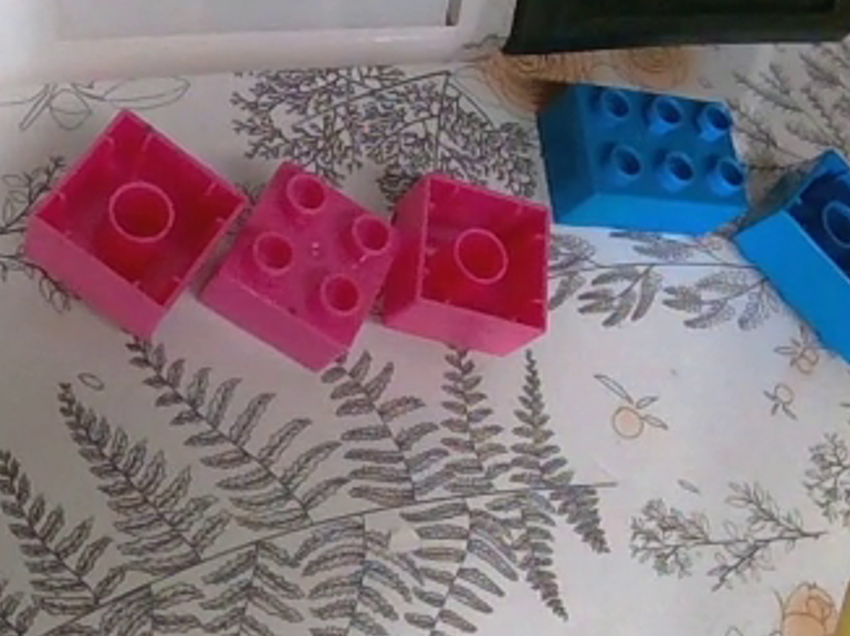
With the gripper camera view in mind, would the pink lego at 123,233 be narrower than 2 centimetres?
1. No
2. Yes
1
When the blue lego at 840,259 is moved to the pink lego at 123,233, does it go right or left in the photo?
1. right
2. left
2
